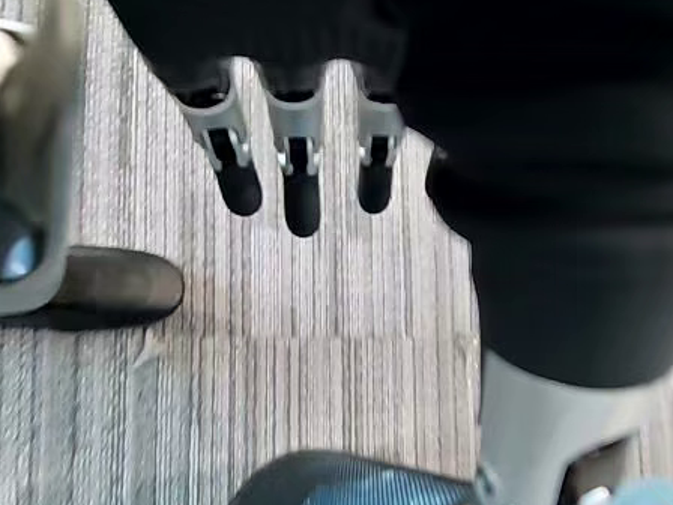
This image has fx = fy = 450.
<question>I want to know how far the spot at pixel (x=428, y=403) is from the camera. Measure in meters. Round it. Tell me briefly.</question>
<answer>From the viewpoint of this photo, the spot at pixel (x=428, y=403) is 0.50 meters away.</answer>
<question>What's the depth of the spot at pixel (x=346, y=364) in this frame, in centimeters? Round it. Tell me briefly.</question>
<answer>The spot at pixel (x=346, y=364) has a depth from the camera of 46 centimeters.</answer>
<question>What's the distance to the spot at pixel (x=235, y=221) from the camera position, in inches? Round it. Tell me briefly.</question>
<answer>Measured from the camera, the spot at pixel (x=235, y=221) is 18 inches away.</answer>
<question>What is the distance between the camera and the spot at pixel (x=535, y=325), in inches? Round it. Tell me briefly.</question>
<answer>The z-distance from the camera to the spot at pixel (x=535, y=325) is 2 inches.</answer>
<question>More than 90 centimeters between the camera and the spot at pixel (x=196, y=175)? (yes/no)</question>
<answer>No.</answer>
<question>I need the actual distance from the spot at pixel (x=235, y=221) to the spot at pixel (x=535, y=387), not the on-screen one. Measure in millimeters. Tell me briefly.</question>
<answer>The spot at pixel (x=235, y=221) and the spot at pixel (x=535, y=387) are 412 millimeters apart.</answer>
